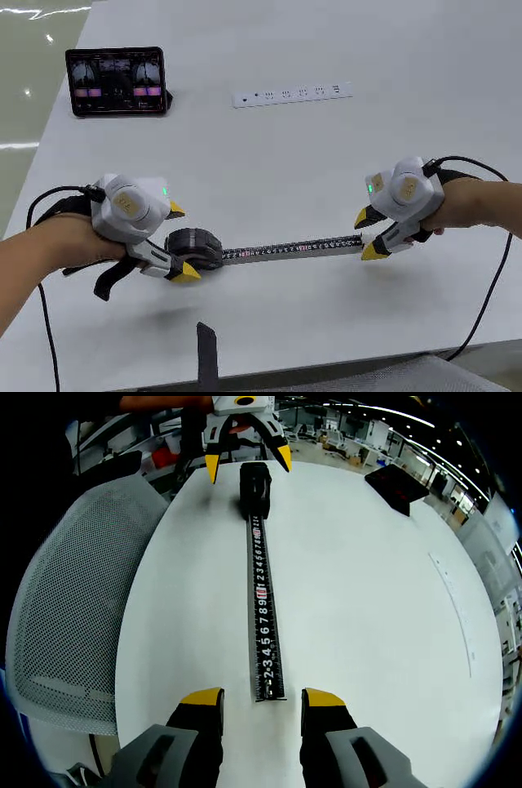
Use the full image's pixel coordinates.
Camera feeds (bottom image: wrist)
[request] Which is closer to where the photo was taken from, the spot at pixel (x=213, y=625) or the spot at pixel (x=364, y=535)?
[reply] spot at pixel (x=213, y=625)
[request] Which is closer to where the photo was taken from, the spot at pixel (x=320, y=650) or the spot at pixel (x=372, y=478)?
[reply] spot at pixel (x=320, y=650)
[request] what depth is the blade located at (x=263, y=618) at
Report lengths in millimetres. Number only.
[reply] 166
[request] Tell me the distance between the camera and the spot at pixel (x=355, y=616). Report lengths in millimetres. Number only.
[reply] 177
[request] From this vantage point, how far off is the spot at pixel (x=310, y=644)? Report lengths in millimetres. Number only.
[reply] 164
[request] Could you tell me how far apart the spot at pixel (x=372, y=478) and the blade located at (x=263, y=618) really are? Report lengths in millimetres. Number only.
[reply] 615
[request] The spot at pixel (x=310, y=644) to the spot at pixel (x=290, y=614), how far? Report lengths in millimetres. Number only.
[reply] 38
